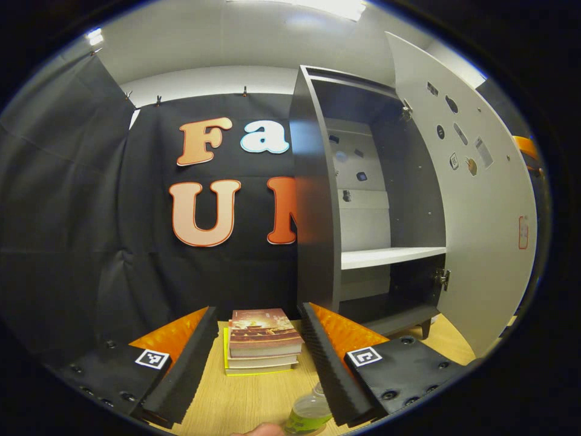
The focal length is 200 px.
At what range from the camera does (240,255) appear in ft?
2.370

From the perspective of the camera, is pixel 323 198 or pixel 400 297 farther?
pixel 400 297

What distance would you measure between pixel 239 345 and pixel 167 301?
573mm

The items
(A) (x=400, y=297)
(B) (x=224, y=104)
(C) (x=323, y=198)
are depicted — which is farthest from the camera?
(B) (x=224, y=104)

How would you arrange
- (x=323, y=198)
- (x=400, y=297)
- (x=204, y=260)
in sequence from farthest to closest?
1. (x=204, y=260)
2. (x=400, y=297)
3. (x=323, y=198)

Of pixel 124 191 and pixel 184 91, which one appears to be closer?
pixel 124 191

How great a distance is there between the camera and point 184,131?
792 mm

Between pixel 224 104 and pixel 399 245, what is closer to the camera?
pixel 399 245

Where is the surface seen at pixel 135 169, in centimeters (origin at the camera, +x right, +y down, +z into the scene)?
(-72.4, -27.0, 67.3)

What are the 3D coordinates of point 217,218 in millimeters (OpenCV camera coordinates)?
(-288, 4, 726)

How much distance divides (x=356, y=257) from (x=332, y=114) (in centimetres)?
65.5

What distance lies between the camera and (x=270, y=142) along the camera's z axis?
2.758ft

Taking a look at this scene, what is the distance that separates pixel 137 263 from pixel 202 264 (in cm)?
31.3

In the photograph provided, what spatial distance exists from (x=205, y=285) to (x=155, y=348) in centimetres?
72.3

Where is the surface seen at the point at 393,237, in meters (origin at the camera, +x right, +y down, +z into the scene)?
(0.396, 0.082, 0.664)

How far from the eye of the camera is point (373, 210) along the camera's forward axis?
67.6 cm

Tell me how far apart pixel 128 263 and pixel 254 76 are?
5.230ft

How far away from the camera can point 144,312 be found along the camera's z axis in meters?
0.593

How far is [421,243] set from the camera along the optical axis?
1.681 ft

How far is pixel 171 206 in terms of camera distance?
71.7cm

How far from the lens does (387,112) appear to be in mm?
603

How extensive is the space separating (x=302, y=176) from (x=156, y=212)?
0.658m

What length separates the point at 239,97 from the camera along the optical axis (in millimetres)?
923
